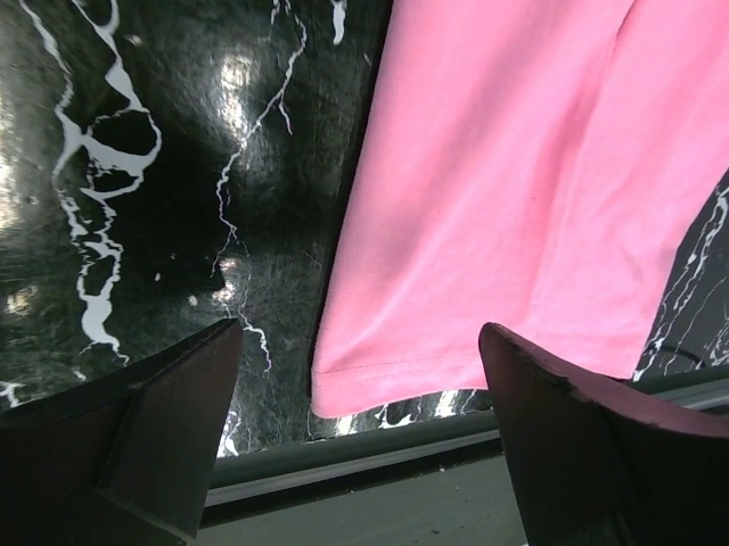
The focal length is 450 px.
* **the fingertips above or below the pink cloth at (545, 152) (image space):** below
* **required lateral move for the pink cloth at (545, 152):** right
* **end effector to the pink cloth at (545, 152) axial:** 8.4 centimetres
